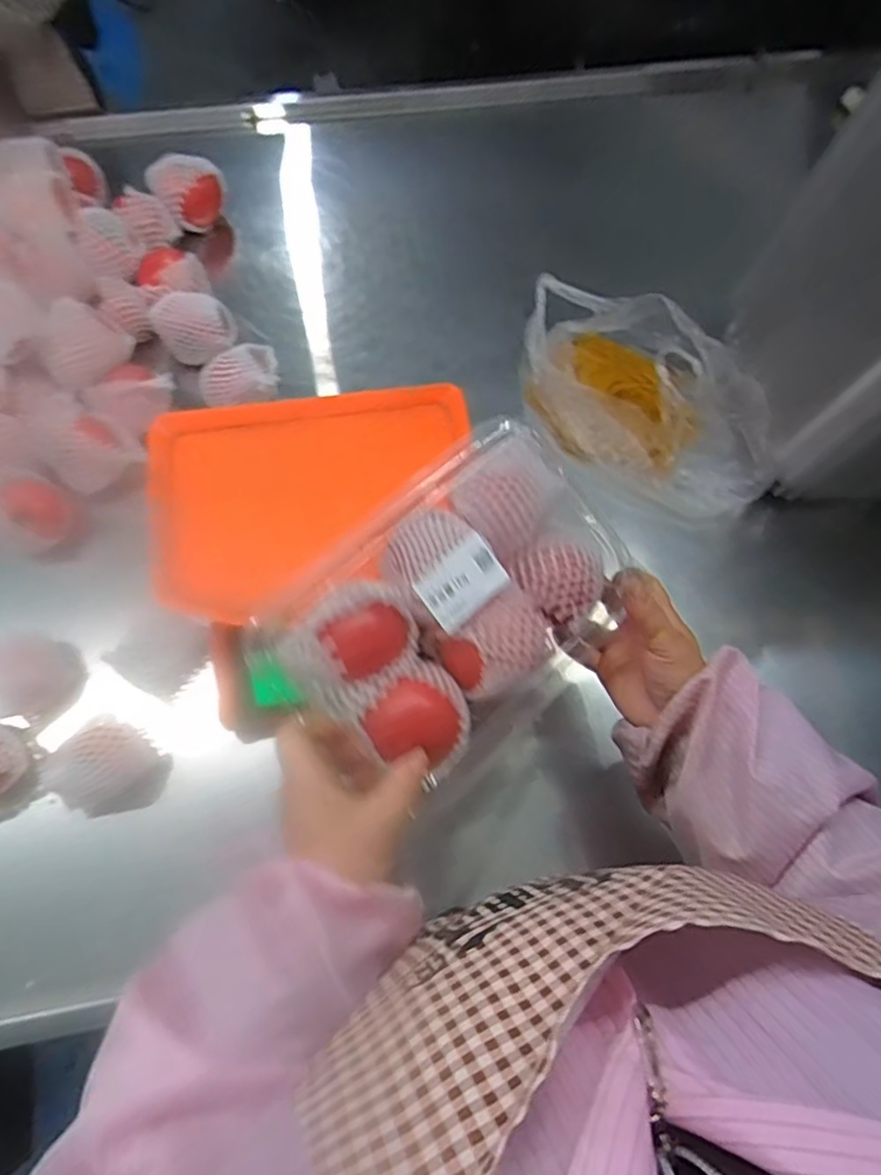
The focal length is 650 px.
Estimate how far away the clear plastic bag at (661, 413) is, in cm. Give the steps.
Edge pixels: (526, 327), (771, 475)
Actual span ≈ 31.8 cm
Span in the image = √((771 - 526)² + (475 - 327)²) = 286 px
Distance = focal length · actual span / span in the image = 650 · 31.8 / 286 = 72.3 cm
